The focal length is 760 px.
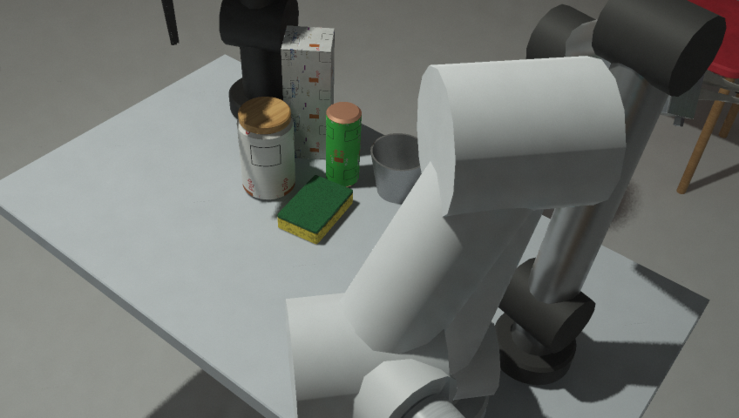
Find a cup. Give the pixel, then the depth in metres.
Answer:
(398,158), 1.217 metres

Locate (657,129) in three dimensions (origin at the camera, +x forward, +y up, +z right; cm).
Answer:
(265.1, 27.6, 99.8)

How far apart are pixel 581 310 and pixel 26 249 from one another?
67.65 inches

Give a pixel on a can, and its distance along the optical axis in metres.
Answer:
(342, 143), 1.148 metres

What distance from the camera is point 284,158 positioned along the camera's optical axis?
44.79 inches

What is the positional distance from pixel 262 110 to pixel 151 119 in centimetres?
30.3

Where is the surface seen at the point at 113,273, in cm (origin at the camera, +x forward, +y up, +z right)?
(106.5, -9.0, -35.6)

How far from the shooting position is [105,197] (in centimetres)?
117.6

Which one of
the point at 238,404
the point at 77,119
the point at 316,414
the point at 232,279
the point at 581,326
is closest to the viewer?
the point at 316,414

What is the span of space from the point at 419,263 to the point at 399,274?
0.73 inches

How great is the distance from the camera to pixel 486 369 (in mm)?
832

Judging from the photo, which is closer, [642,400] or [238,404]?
[642,400]

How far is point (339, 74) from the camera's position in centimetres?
281.5

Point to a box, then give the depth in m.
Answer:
[308,85], 1.163 m

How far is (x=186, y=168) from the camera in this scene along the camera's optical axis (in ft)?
4.04

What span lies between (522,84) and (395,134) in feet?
2.25

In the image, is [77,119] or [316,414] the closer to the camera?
[316,414]

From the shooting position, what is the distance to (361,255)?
3.641ft

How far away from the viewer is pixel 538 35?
846mm

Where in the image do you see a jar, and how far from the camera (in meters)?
(267, 147), 1.109 meters

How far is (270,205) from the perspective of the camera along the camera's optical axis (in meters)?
1.18
